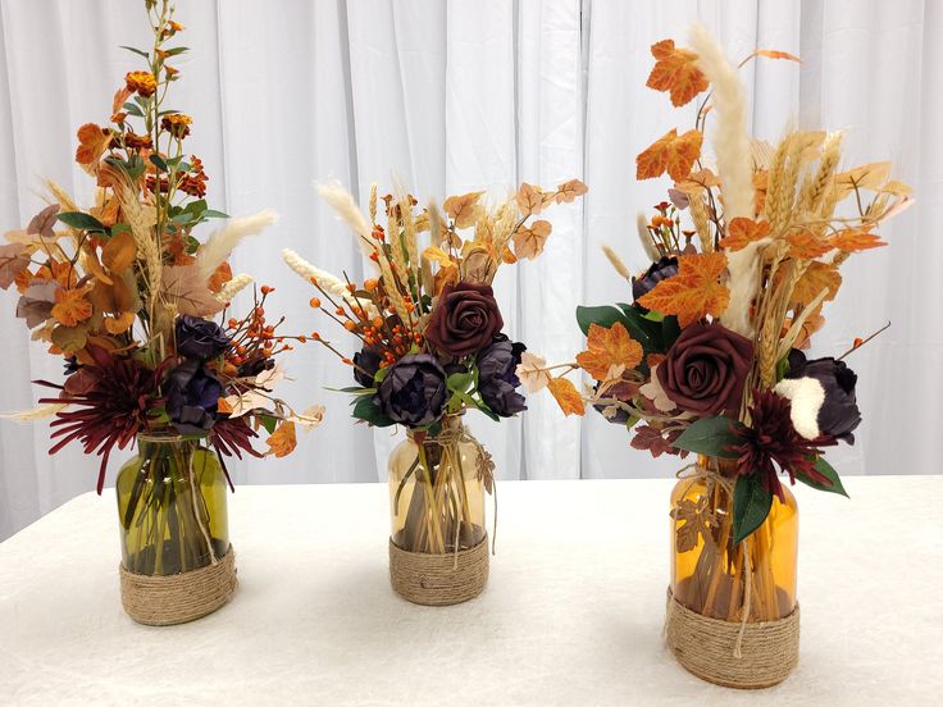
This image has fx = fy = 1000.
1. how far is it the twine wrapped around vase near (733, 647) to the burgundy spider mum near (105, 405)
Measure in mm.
approx. 595 millimeters
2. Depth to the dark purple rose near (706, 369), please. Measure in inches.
approx. 30.9 inches
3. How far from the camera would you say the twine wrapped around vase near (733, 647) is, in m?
approx. 0.843 meters
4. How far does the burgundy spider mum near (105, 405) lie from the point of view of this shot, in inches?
approx. 35.8 inches
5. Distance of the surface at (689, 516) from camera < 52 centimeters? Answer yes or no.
no
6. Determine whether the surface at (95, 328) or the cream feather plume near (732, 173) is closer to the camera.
the cream feather plume near (732, 173)
